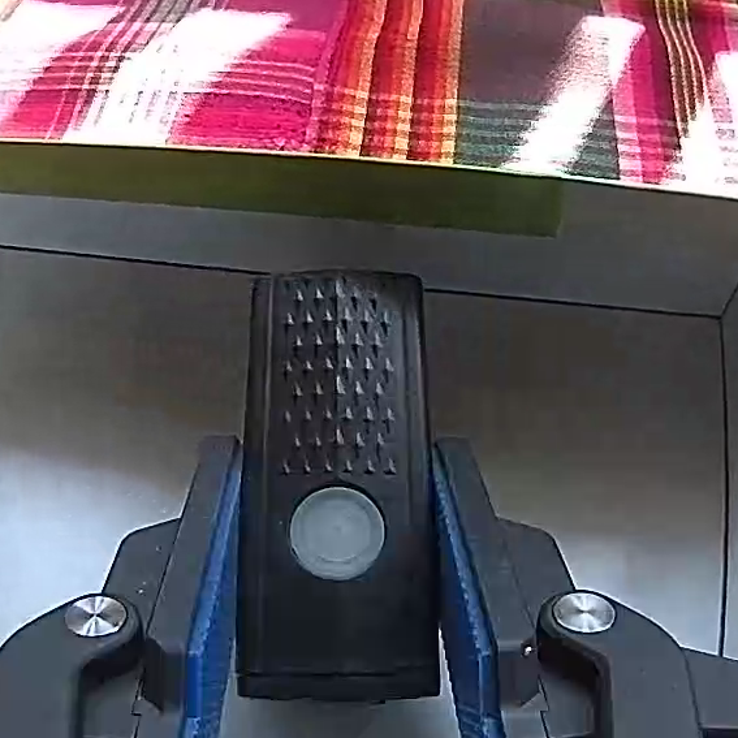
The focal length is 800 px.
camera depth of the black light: 11 cm
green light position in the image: not found
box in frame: 1
